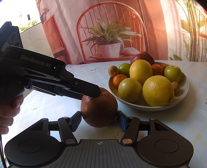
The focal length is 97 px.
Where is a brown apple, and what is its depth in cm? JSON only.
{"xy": [99, 111], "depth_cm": 11.7}
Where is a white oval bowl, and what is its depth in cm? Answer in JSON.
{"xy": [136, 105], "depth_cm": 14.2}
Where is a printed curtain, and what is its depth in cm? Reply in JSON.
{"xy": [110, 32], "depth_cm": 44.4}
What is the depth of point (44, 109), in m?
0.25
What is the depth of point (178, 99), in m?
0.14
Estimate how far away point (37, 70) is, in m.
0.07
